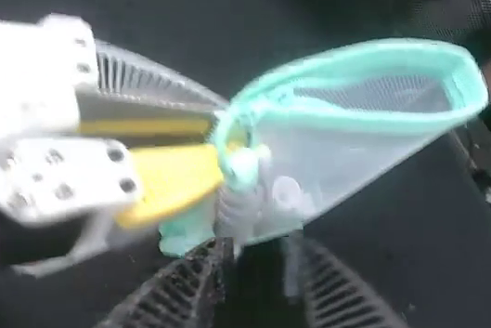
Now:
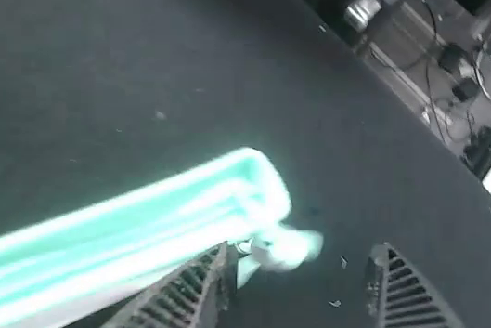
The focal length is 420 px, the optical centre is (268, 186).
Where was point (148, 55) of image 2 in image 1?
hidden
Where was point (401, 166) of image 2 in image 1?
[471, 237]
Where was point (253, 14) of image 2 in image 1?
hidden
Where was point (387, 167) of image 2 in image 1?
[459, 233]
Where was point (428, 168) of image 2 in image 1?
out of view
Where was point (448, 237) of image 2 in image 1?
out of view
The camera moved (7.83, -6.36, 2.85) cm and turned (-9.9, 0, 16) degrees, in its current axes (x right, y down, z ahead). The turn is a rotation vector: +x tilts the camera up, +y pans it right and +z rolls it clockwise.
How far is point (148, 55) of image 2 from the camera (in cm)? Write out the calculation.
Match in image 1: hidden, so can't triangulate
Depth by eye ≈ 37.9 cm
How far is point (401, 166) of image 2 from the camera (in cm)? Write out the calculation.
Match in image 1: (471, 237)
Lens distortion: small
Without the rotation = (471, 237) rotated by (9.9, 0, -16) degrees = (468, 107)
Shift in x = 468 - 401 = 67 px
Pixels from centre = 468 - 268 = 200 px
Depth = (focal length × move right - pixels from centre × move ahead) / shift = (420 × 7.83 - 200 × 2.85) / 67 = (3288.6 - 570) / 67 = 2718.6 / 67 = 40.6 cm
